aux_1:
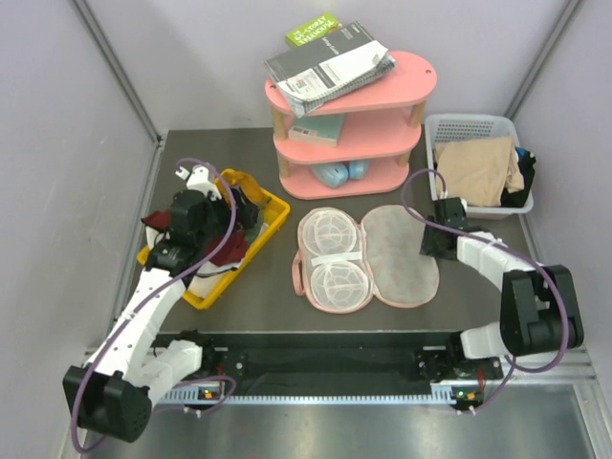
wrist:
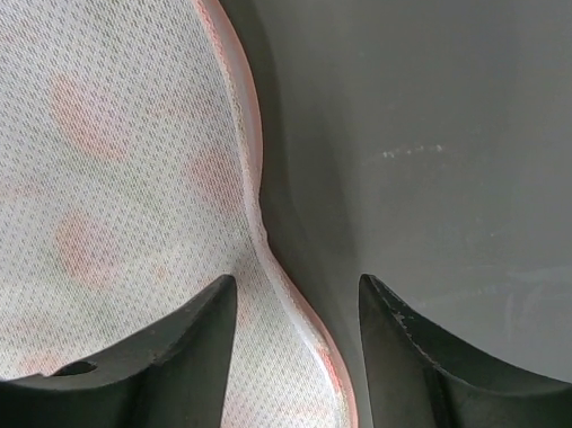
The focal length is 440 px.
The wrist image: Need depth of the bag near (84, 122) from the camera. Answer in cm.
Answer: 14.4 cm
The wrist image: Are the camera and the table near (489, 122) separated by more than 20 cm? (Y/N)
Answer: N
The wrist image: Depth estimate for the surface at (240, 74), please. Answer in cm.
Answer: 13.6 cm
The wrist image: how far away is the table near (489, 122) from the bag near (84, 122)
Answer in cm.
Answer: 12.9 cm
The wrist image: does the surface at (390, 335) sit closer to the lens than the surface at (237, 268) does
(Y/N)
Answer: Y
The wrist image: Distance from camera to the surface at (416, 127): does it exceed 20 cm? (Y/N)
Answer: N
